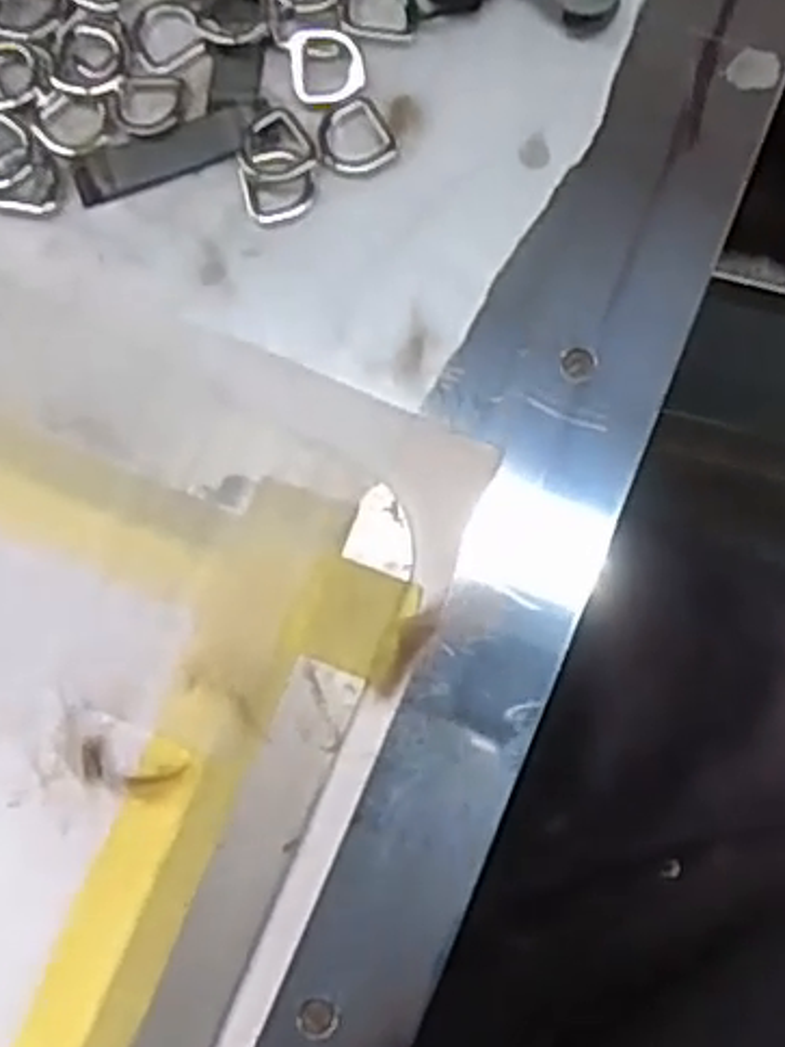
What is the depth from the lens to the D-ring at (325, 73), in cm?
29.9
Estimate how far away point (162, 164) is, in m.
0.295
